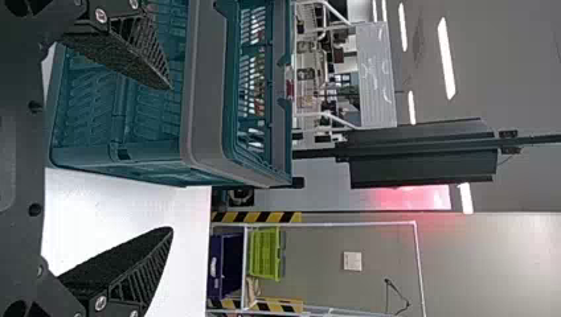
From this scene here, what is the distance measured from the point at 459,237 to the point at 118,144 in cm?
220.4

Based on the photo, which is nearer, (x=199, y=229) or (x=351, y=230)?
(x=199, y=229)

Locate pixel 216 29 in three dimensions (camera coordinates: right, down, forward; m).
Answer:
(-0.074, -0.138, 0.309)

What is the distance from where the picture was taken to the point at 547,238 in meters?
1.83

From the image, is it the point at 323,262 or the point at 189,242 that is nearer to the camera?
the point at 189,242

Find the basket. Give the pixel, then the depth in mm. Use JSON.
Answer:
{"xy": [212, 112], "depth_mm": 293}

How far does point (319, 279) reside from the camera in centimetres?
208.0

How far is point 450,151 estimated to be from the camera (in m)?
1.42

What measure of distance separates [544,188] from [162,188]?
2.89m

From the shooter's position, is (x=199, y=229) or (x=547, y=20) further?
(x=547, y=20)

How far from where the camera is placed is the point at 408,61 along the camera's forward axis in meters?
5.62

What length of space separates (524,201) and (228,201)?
8.473 feet

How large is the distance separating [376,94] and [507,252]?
4.475 ft

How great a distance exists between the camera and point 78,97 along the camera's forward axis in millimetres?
357

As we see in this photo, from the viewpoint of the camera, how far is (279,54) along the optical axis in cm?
62.3

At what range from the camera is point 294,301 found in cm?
206.9

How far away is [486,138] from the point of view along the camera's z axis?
1.37 metres

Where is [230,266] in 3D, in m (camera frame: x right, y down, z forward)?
(-0.364, 0.737, 1.935)
